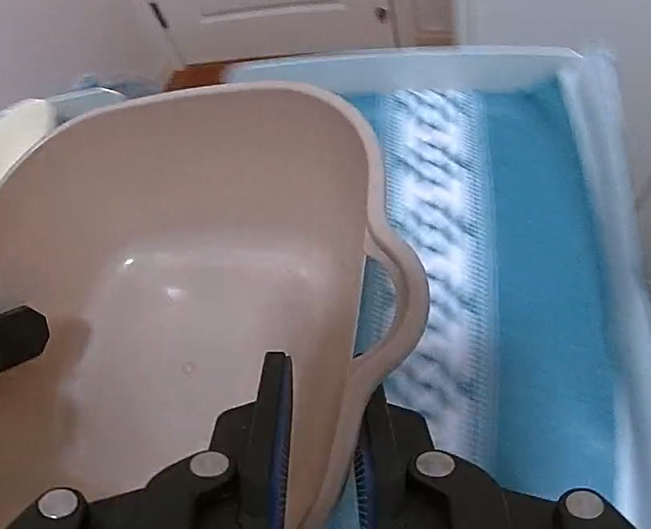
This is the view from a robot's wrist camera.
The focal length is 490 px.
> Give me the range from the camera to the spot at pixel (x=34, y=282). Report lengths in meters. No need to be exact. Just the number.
0.18
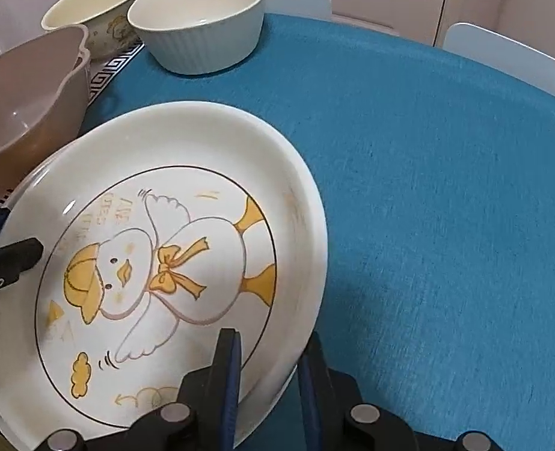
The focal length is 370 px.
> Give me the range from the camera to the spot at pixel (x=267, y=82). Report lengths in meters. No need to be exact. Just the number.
0.26
